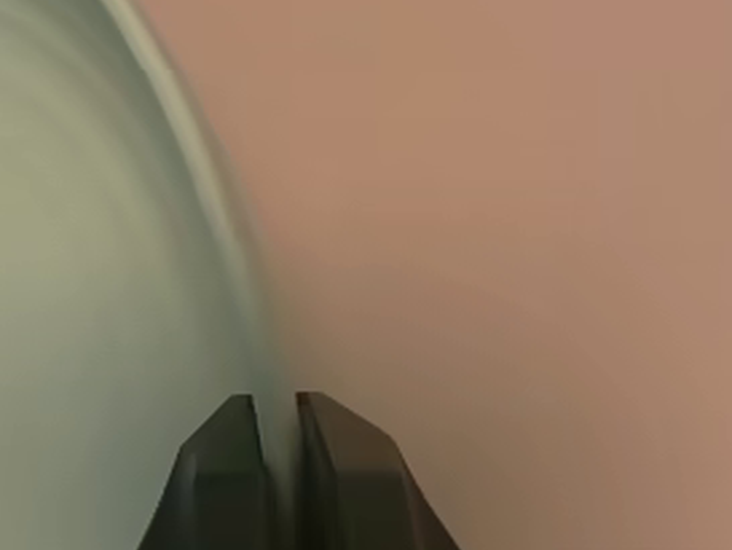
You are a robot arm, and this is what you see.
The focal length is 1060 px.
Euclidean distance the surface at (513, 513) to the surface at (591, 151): 7.0 cm
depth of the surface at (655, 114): 21.1 cm
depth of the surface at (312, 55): 23.7 cm
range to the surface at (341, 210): 22.2 cm
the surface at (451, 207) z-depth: 21.5 cm
